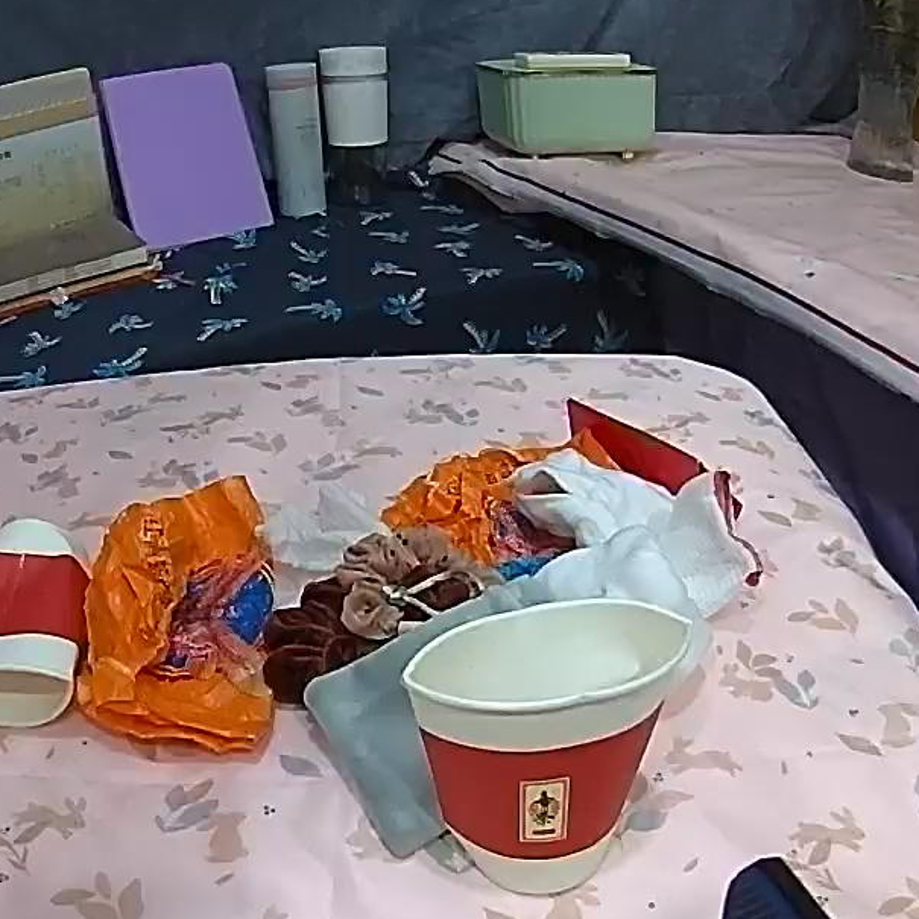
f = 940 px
The tipped paper cup lands on which side, left or right, if the image is flipped top-to-bottom?
=> left
Which side of the photo is the tipped paper cup on, right or left?
=> left
Suppose two grippers wait at opposite side edges of the image. Which one, right or left, has the shorter reach to the orange plastic wrapper at (180, 625)?
=> left
Would the red wrapper at (628, 447) be cut away before the middle if you cropped the photo bit by bit from its left side?
=> no
In a NumPy image array indexed as img[row, col] with row 0 at the top, is the row index of the red wrapper at (628, 447) larger than that of the brown scrunchie?
=> no
Which way, left or right in the camera's view, would the orange plastic wrapper at (180, 625) move if kicked on the side turned toward the red wrapper at (628, 447)?
=> left
